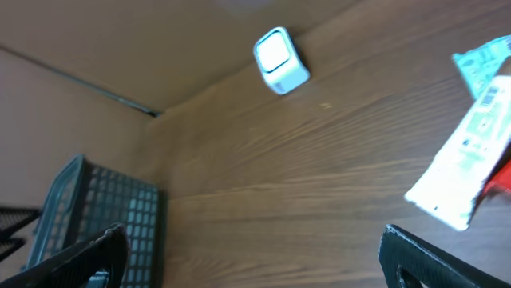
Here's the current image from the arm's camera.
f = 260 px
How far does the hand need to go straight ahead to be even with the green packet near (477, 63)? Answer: 305 millimeters in the pointing direction.
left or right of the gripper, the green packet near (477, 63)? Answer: right
